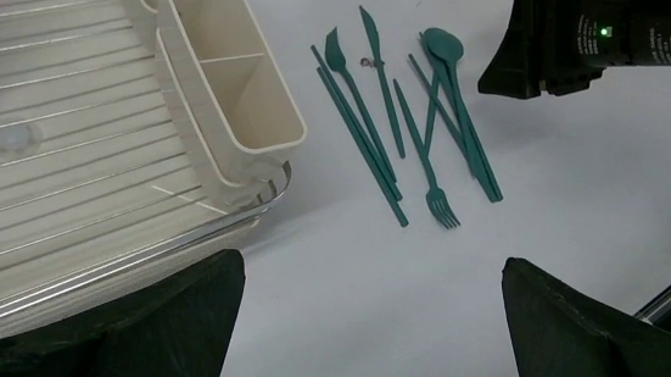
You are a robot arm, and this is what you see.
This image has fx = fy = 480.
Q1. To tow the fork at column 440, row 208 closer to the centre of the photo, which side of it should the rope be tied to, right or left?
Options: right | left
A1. left

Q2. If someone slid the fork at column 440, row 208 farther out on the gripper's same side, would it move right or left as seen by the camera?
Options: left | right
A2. right

